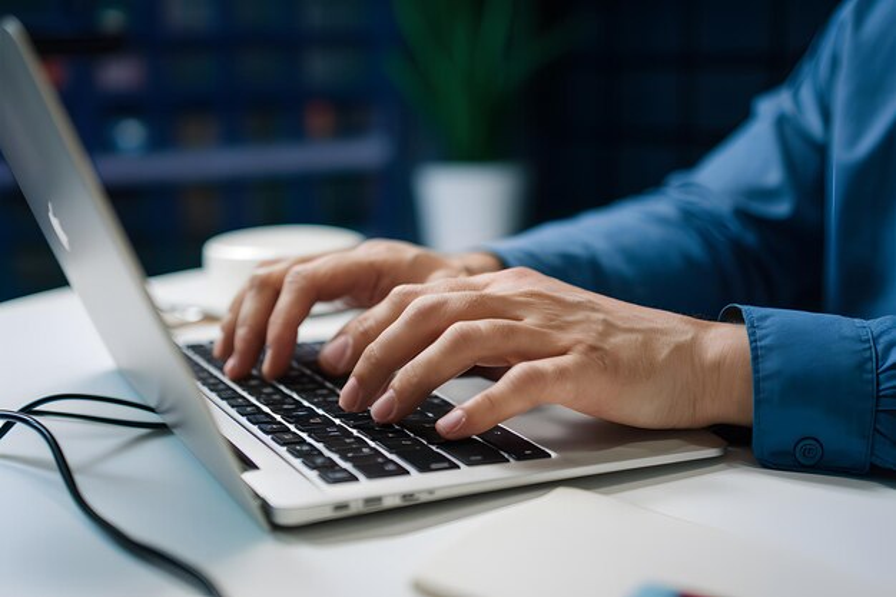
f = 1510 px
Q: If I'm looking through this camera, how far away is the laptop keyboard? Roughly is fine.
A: Its depth is about 696 mm.
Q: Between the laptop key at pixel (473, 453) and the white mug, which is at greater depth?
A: The white mug lies farther out.
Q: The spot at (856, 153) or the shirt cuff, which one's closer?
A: I'd say the shirt cuff.
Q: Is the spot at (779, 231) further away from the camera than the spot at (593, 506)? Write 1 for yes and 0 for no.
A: 1
